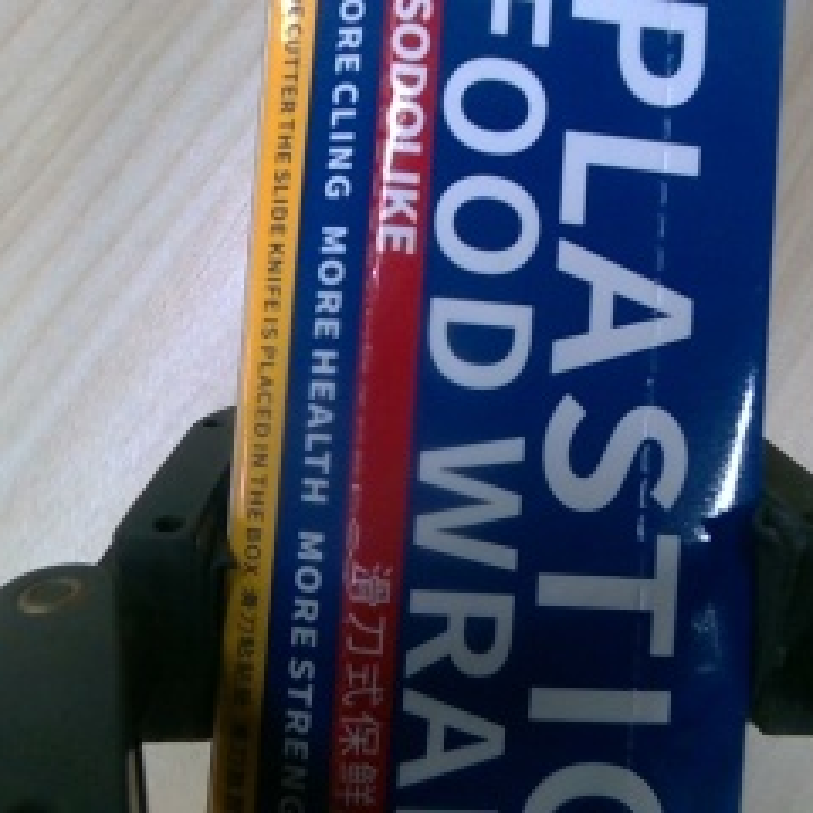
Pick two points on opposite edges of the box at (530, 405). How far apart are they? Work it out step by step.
True span ≈ 5.1 cm
Endpoints: (243, 391), (761, 418)
Apparent span = √((761 - 243)² + (418 - 391)²) = 519 px
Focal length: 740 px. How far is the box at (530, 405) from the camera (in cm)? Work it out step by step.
Depth = focal length · true span / apparent span = 740 · 5.1 / 519 = 7.3 cm
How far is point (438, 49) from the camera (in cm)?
6.9
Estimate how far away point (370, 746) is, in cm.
6.8
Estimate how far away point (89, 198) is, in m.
0.118
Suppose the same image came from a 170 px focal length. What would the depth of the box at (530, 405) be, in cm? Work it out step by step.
Depth = focal length · true span / apparent span = 170 · 5.1 / 519 = 1.7 cm
